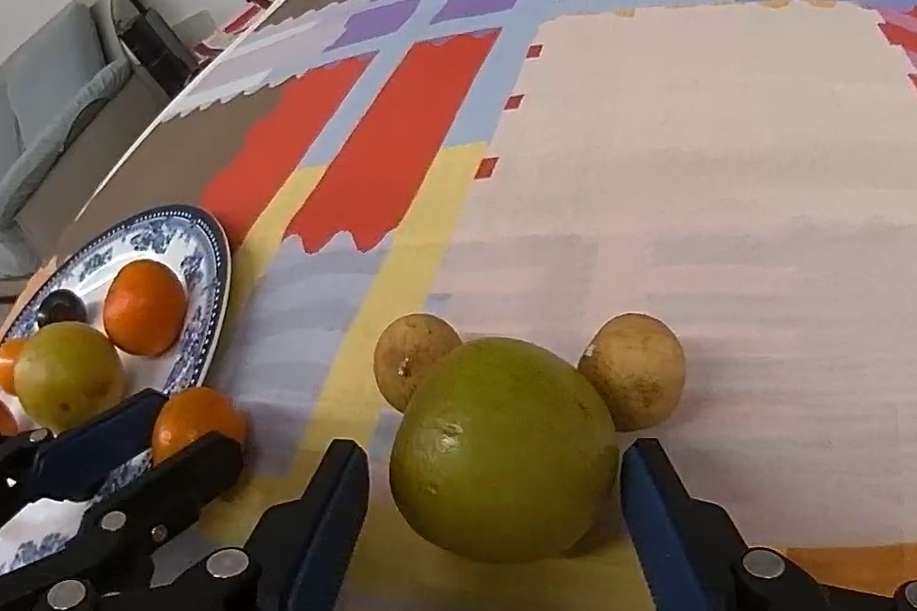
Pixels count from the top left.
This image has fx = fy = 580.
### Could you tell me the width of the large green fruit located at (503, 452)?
4.3 cm

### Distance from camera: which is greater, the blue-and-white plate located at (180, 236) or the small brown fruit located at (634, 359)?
The blue-and-white plate

